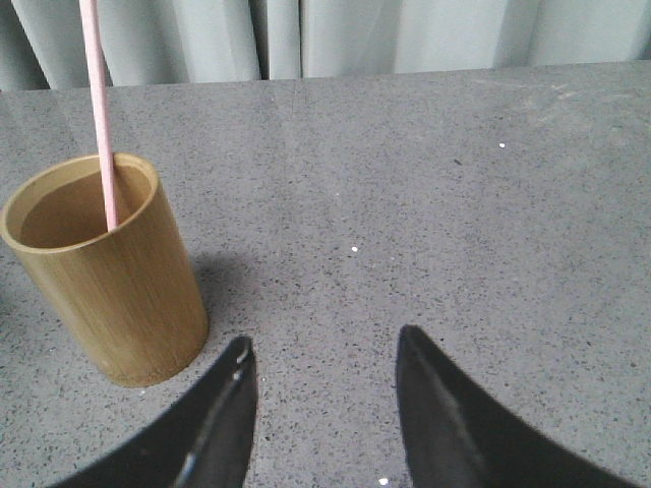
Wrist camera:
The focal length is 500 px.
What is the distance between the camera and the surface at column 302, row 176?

The camera is 481 mm from the surface at column 302, row 176.

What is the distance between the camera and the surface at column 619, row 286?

The camera is 364 mm from the surface at column 619, row 286.

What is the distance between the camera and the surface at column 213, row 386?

The camera is 88 mm from the surface at column 213, row 386.

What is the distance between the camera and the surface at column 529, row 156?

The camera is 484 mm from the surface at column 529, row 156.

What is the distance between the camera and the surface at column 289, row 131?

The camera is 538 mm from the surface at column 289, row 131.

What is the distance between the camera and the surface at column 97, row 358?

The camera is 305 mm from the surface at column 97, row 358.

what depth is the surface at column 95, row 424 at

Roughly 309 mm from the viewpoint.

